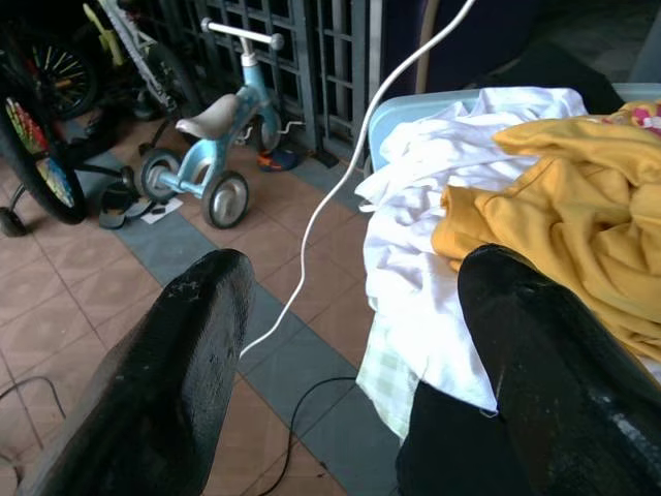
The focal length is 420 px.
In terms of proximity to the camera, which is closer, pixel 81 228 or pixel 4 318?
pixel 4 318

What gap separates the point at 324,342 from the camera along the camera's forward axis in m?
0.997

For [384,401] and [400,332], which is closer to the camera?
[400,332]

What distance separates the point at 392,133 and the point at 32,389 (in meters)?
1.002

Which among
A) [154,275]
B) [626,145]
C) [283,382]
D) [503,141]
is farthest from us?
[154,275]

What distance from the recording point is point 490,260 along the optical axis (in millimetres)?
91

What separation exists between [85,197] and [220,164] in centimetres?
51.0

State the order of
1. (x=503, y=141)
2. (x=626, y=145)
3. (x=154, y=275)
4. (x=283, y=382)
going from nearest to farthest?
(x=626, y=145)
(x=503, y=141)
(x=283, y=382)
(x=154, y=275)

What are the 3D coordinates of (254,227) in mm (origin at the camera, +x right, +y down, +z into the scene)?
(-247, -54, 1267)

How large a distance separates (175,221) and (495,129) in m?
1.109

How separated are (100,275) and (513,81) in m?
1.136

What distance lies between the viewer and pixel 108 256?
121.2cm

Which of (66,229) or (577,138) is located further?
(66,229)

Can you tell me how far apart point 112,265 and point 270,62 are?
822 millimetres

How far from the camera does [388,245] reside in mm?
318

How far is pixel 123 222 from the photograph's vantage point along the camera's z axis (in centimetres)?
130.1

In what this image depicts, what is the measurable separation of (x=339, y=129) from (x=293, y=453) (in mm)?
1012

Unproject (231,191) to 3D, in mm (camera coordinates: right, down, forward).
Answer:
(-303, -156, 1217)

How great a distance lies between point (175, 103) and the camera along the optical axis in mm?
1453

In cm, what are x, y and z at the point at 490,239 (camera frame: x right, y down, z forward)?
(8.9, -0.4, 24.5)

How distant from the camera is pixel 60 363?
99.0cm

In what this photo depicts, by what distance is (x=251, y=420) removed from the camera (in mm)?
896

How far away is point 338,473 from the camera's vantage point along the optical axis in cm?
83.0
